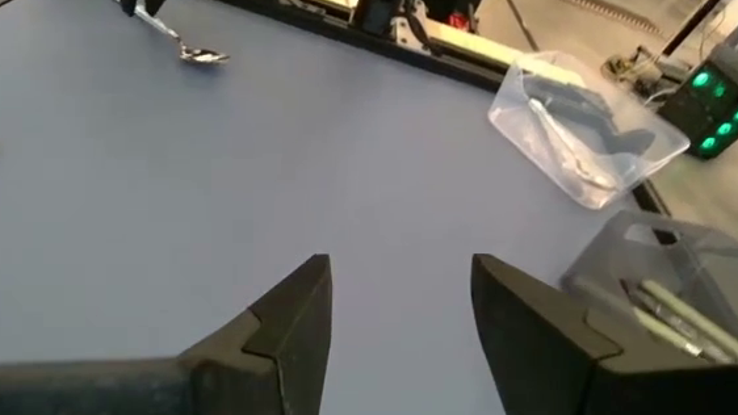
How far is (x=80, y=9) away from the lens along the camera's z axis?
0.430 metres

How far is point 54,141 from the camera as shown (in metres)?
0.308

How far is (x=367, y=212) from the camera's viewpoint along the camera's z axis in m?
0.366

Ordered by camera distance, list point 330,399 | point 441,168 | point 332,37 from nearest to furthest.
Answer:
point 330,399, point 441,168, point 332,37

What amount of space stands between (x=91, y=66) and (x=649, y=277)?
0.555 m

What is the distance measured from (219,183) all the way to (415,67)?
35.2cm

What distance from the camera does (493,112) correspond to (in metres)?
0.536

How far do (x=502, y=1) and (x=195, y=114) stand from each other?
3794 mm

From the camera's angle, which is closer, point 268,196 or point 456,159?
point 268,196

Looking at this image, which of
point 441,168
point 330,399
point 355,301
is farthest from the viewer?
point 441,168

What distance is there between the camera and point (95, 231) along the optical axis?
27.2cm

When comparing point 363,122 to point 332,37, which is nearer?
point 363,122

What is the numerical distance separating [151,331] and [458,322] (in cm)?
20.9

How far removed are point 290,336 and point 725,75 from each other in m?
3.489

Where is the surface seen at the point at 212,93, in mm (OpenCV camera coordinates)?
(-152, -110, 404)

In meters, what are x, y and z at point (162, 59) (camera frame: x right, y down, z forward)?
(-0.207, -0.148, 0.416)

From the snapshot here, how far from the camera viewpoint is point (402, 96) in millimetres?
517

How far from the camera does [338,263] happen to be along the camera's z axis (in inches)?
12.58

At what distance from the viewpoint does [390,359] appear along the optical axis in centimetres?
28.2

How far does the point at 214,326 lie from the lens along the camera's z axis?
0.844 feet

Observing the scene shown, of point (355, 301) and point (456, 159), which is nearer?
point (355, 301)

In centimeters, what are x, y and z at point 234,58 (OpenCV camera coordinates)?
(-14.7, -16.3, 45.8)

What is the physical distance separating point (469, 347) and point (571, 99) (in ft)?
1.490
